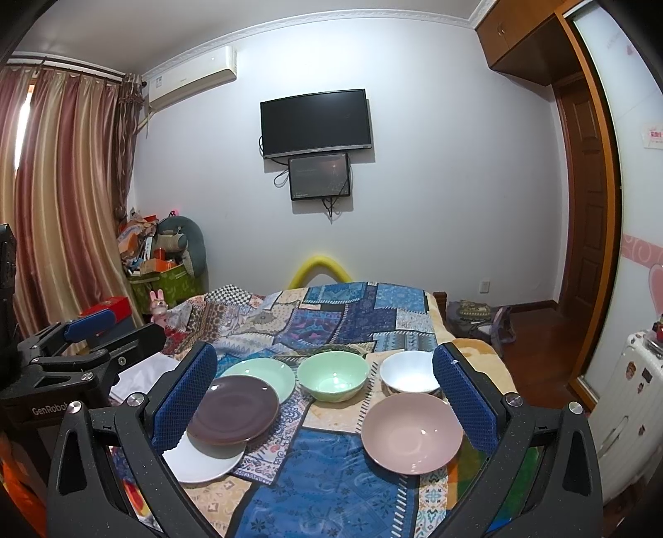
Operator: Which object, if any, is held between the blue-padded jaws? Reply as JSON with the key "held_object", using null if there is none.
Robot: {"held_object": null}
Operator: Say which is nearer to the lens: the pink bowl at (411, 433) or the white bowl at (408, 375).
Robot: the pink bowl
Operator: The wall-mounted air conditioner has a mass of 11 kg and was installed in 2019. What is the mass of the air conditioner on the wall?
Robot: 11 kg
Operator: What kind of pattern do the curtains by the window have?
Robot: The curtains have vertical stripes in reddish and golden-beige tones.
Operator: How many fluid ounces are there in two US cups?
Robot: Two US cups contain 16 US fluid ounces.
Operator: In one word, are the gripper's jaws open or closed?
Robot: Open
